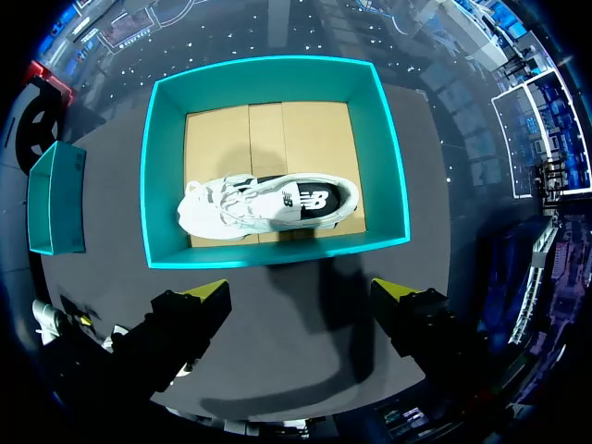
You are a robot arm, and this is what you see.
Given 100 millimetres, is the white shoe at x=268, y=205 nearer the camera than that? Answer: no
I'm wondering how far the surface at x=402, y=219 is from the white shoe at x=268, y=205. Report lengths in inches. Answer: The straight-line distance between the white shoe at x=268, y=205 and the surface at x=402, y=219 is 7.5 inches.
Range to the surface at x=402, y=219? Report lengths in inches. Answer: The surface at x=402, y=219 is at a depth of 9.9 inches.
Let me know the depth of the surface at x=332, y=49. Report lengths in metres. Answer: The surface at x=332, y=49 lies at roughly 0.384 metres from the camera.
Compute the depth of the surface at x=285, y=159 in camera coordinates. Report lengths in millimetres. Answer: The surface at x=285, y=159 lies at roughly 364 millimetres from the camera.
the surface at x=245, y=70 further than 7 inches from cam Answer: yes
